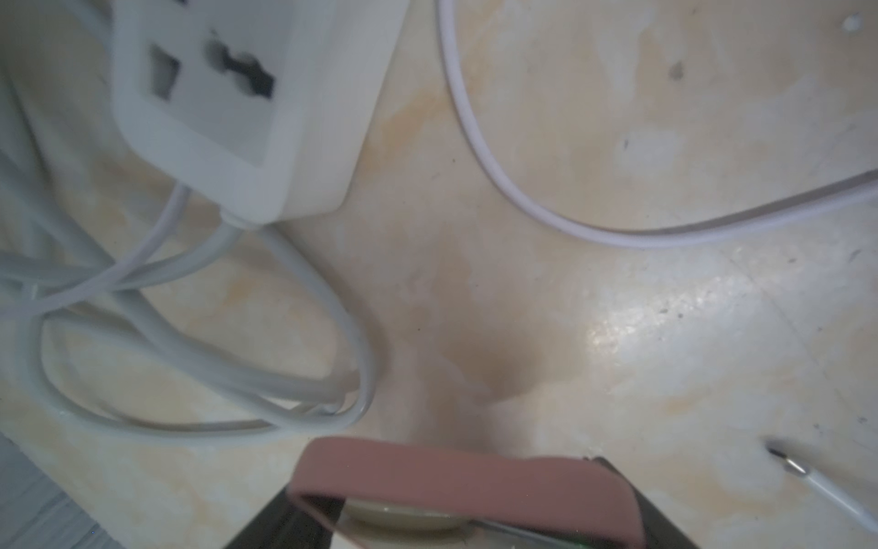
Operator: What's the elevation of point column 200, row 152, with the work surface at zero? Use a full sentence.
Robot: Relative to the work surface, the height of point column 200, row 152 is 3.0 cm.
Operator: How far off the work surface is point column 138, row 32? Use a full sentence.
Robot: Measured up from the work surface, point column 138, row 32 is at 3.0 cm.
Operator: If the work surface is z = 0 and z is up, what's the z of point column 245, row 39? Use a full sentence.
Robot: Point column 245, row 39 is 3.0 cm above the work surface.
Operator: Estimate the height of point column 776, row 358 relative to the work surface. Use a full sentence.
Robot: Measured up from the work surface, point column 776, row 358 is at 0.0 cm.
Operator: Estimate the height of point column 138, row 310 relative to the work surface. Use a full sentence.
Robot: Point column 138, row 310 is 2.3 cm above the work surface.
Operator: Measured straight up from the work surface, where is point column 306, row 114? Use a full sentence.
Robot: Measured up from the work surface, point column 306, row 114 is at 2.9 cm.
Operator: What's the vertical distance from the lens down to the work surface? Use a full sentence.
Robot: The camera is 9.9 cm above the work surface.
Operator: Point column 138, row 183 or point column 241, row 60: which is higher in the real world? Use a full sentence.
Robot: Of point column 138, row 183 and point column 241, row 60, point column 241, row 60 is higher.
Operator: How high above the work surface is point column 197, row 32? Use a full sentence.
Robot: Relative to the work surface, the height of point column 197, row 32 is 3.0 cm.
